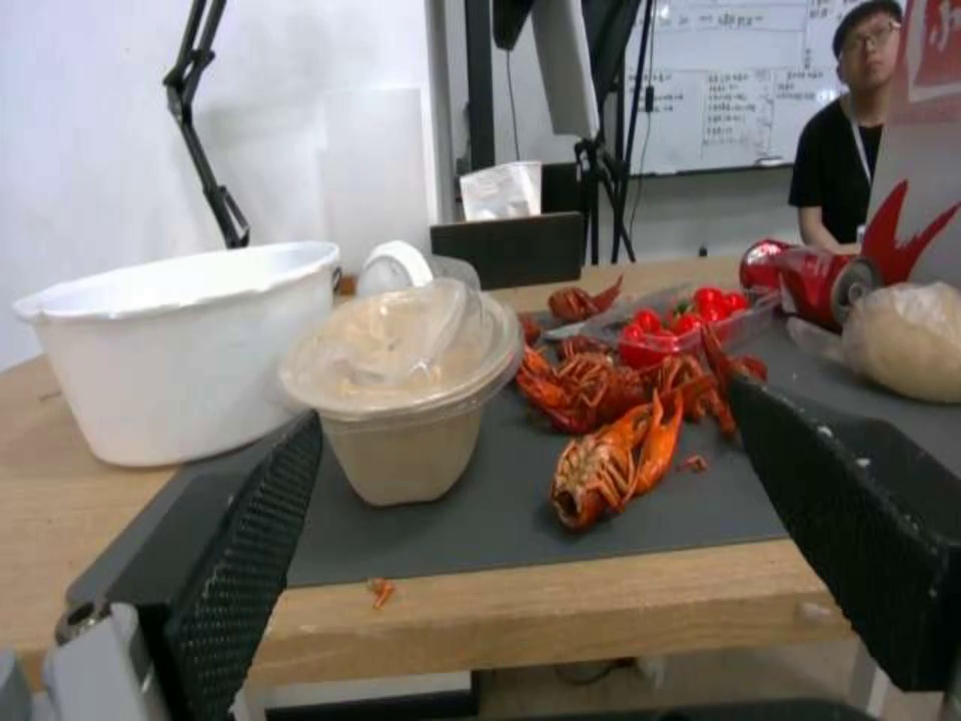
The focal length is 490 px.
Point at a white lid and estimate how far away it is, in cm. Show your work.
Location: (395, 266)
Opposite edges: (360, 272), (426, 259)
Apparent size = √((426 − 360)² + (272 − 259)²) = 67 px
True size ≈ 6.5 cm
Distance = focal length × true size / apparent size = 490 × 6.5 / 67 = 47.5 cm
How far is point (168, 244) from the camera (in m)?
0.79
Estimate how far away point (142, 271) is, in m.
0.45
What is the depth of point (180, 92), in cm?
66.6
